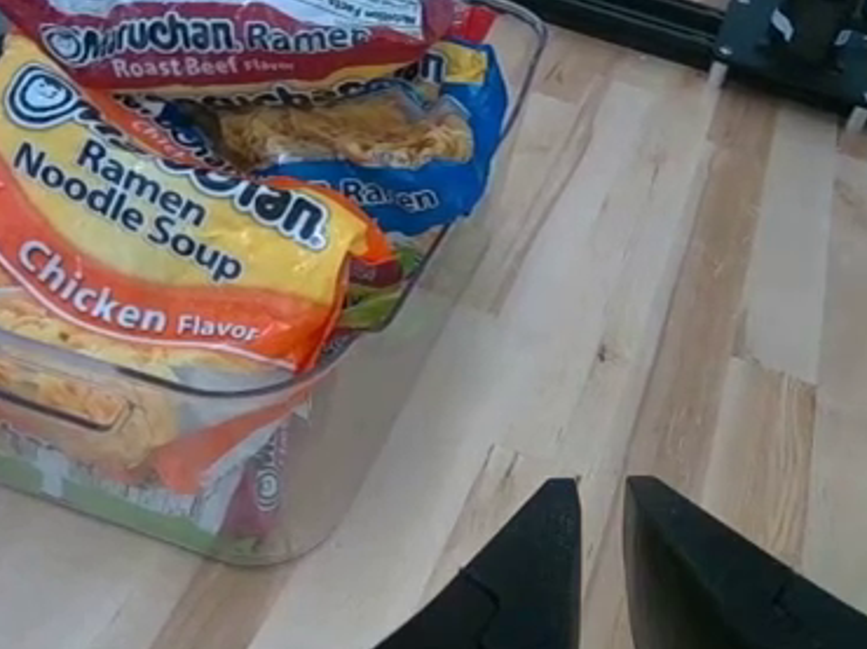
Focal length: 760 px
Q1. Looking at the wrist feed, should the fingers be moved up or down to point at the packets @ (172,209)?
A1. up

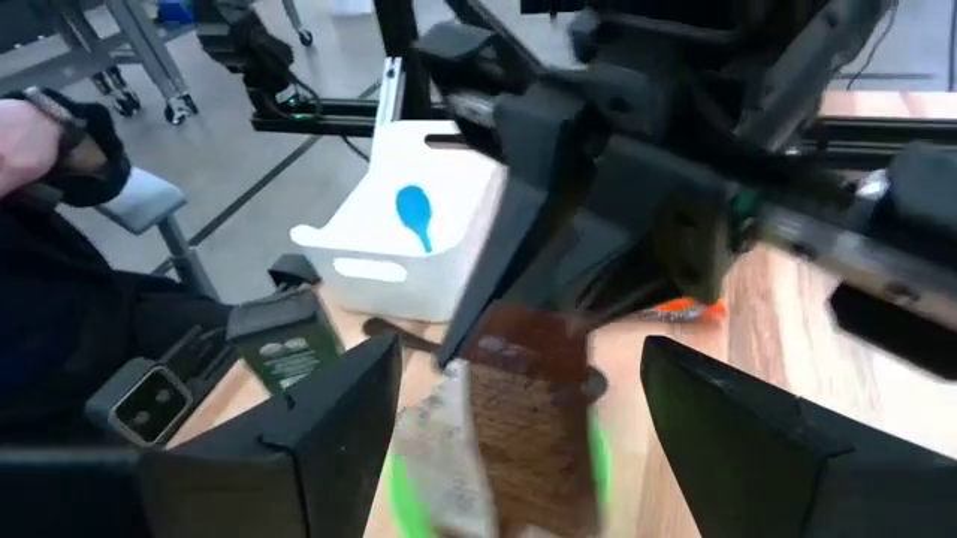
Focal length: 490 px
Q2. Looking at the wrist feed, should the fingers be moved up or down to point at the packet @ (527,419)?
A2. down

